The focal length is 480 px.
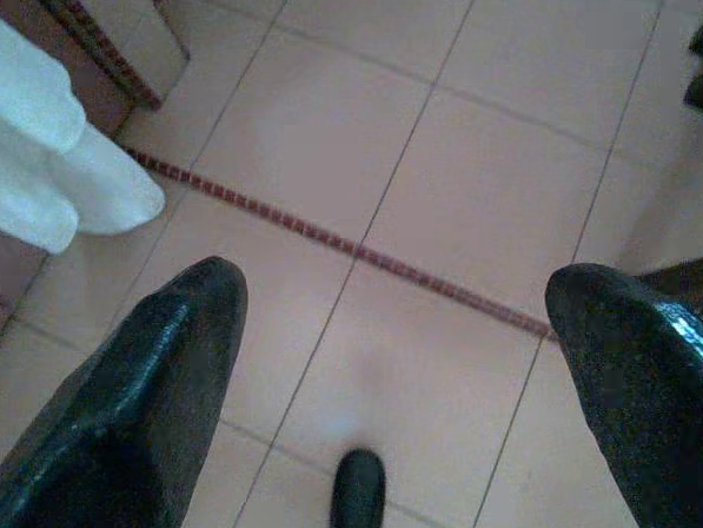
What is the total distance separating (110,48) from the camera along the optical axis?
0.70 m

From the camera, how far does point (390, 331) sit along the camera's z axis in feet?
2.32

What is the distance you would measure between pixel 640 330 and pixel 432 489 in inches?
26.92

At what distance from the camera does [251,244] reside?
29.46 inches

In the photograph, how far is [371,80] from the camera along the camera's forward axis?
2.637 feet

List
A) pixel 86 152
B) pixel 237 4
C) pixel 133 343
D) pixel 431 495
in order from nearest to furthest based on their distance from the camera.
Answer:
1. pixel 133 343
2. pixel 86 152
3. pixel 431 495
4. pixel 237 4

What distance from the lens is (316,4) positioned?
33.03 inches

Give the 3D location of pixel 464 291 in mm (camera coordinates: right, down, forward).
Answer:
(172, 42, 723)

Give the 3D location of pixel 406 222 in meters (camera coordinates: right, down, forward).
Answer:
(0.086, -0.065, 0.740)

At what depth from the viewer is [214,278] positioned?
8.8 cm

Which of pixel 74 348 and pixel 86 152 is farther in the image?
pixel 74 348

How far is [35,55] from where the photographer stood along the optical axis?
0.44m

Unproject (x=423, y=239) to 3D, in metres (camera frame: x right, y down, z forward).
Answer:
(0.111, -0.037, 0.732)

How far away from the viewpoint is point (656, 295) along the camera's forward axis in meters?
0.07

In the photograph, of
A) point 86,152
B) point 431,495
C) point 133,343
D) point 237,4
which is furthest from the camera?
point 237,4

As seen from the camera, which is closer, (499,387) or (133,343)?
(133,343)

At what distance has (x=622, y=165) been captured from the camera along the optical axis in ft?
2.51

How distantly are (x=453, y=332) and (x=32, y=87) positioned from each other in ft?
1.89

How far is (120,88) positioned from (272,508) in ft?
2.31

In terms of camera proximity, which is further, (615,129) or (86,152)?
(615,129)

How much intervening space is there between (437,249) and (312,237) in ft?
0.64

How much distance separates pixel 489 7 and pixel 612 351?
89.6 cm

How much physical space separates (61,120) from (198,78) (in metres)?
0.38
